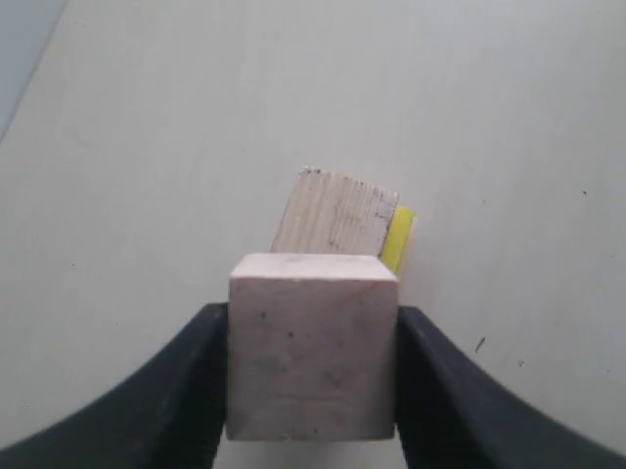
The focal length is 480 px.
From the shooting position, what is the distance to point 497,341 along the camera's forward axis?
381mm

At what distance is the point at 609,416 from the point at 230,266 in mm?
317

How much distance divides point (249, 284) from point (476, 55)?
0.402m

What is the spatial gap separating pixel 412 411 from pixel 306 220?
13.3 cm

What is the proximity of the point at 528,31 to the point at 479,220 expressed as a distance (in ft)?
0.595

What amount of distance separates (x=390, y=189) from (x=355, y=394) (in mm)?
352

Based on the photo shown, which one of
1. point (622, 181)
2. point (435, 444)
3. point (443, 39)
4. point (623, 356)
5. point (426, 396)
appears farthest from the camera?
point (443, 39)

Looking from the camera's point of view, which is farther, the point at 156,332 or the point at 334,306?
the point at 156,332

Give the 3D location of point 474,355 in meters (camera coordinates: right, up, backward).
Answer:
(0.128, -0.112, -0.381)

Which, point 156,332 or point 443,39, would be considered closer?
point 156,332

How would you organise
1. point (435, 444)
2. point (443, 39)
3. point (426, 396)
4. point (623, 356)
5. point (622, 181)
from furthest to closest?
1. point (443, 39)
2. point (622, 181)
3. point (623, 356)
4. point (426, 396)
5. point (435, 444)

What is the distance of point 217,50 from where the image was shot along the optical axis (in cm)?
47.6

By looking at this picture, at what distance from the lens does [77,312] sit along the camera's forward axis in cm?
43.0

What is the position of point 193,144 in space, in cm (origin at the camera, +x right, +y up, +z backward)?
(-11.2, 6.5, -45.6)

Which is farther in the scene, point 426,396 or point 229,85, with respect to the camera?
point 229,85

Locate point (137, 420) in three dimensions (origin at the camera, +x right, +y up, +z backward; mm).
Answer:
(-25, -30, -71)

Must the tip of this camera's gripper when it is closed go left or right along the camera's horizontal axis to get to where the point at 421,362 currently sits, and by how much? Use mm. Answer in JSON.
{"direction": "right", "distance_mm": 20}

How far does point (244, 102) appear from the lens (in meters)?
0.459

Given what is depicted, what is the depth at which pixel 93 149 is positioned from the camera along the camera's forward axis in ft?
1.534

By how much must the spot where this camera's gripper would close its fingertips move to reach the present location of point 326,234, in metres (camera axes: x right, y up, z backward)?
(0.005, 0.022, -0.104)

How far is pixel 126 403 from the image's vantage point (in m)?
0.075

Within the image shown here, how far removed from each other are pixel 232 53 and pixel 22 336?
32.4 cm

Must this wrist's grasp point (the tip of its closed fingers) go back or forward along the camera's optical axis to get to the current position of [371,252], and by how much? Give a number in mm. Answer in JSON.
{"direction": "forward", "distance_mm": 101}

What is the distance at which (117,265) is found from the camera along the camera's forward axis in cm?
43.6

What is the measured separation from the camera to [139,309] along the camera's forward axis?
0.424 m

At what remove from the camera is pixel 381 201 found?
0.740ft

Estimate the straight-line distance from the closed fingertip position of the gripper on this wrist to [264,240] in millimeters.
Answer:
307
